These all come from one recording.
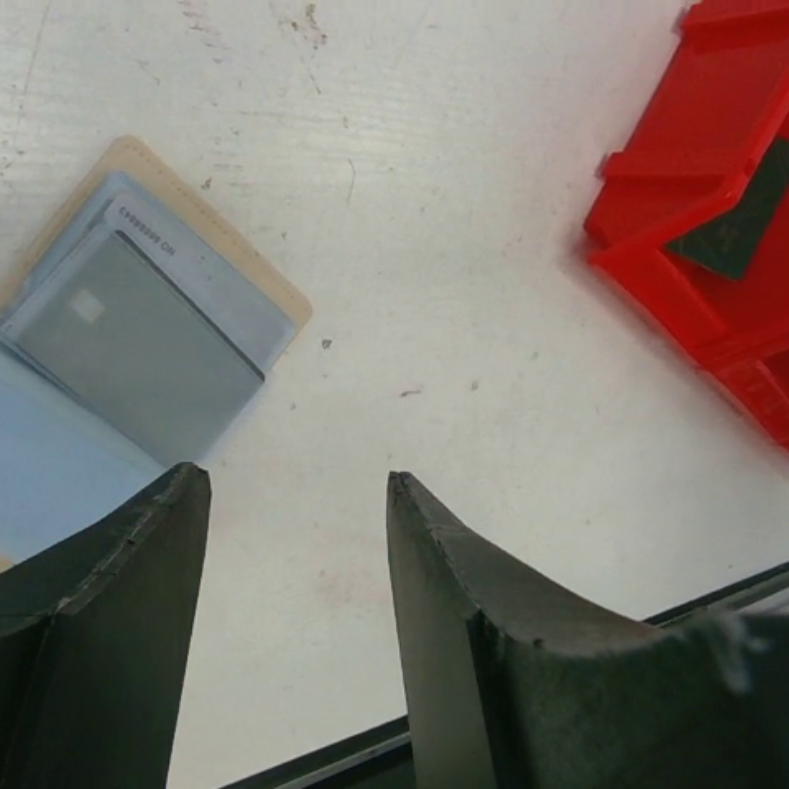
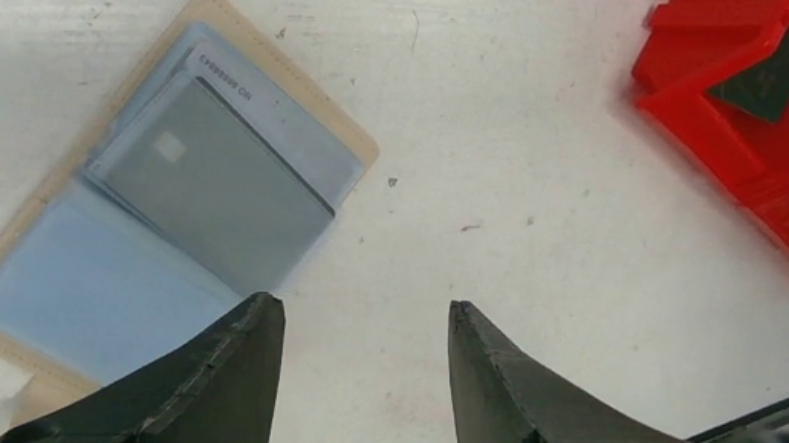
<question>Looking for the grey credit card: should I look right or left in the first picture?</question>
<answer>left</answer>
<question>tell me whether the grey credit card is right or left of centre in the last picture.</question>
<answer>left</answer>
